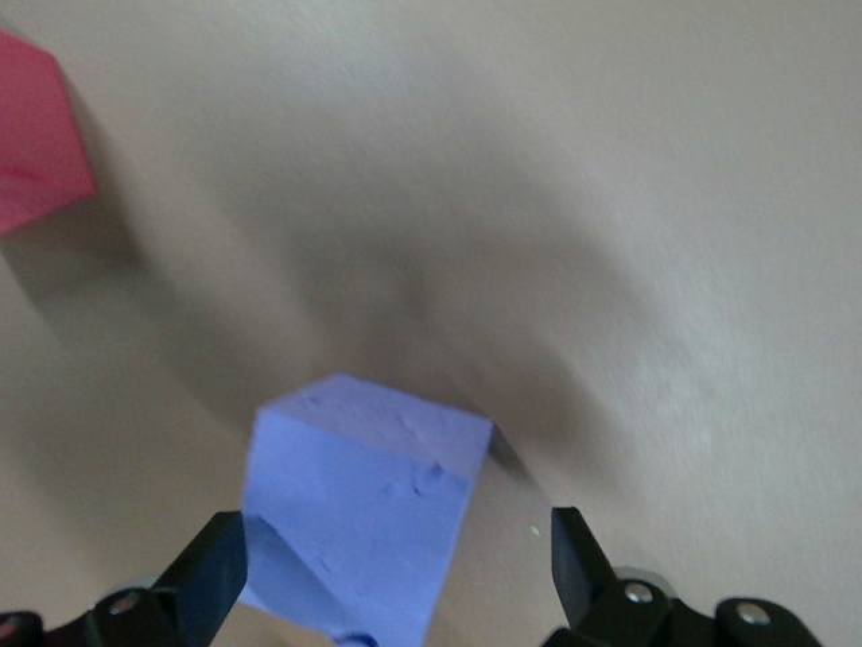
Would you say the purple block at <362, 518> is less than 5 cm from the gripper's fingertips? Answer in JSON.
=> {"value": true}
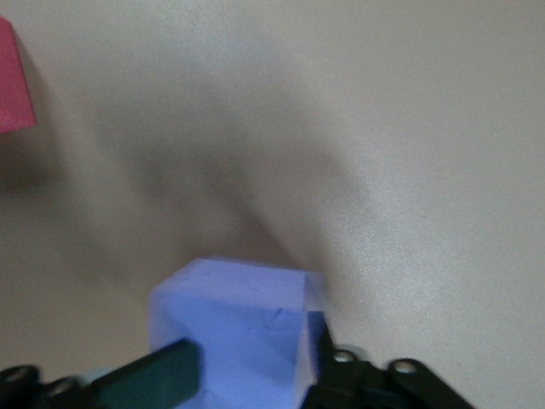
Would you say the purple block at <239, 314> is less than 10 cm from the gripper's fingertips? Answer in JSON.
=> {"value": true}
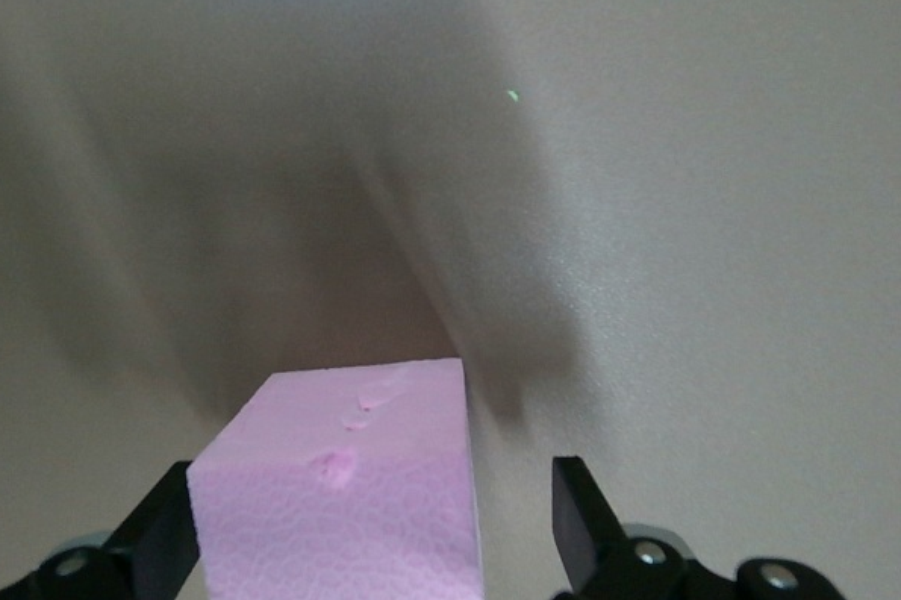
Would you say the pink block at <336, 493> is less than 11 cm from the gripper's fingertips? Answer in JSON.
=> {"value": true}
